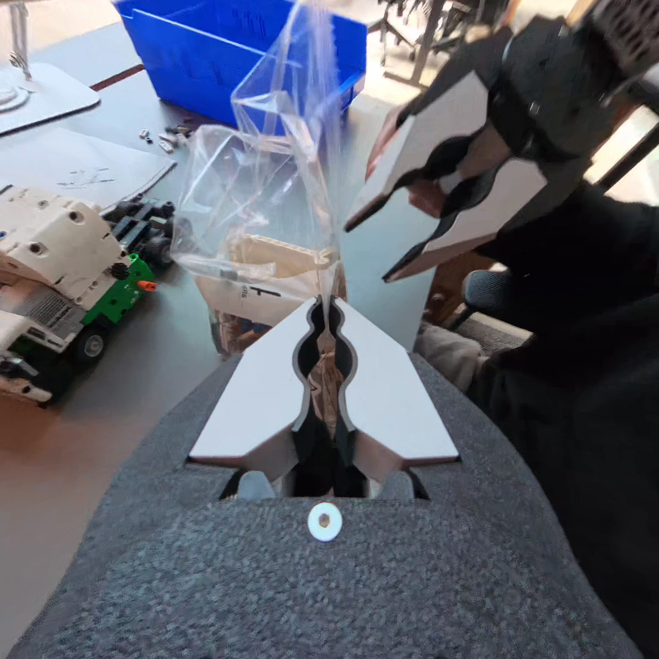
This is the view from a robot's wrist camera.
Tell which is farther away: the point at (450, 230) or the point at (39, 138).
The point at (39, 138).

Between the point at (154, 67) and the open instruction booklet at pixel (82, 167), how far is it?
19.7 centimetres.

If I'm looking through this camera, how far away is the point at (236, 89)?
37.8 centimetres.

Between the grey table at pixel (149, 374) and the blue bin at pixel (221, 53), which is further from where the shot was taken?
The blue bin.

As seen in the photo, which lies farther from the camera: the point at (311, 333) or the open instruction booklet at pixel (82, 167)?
The open instruction booklet at pixel (82, 167).

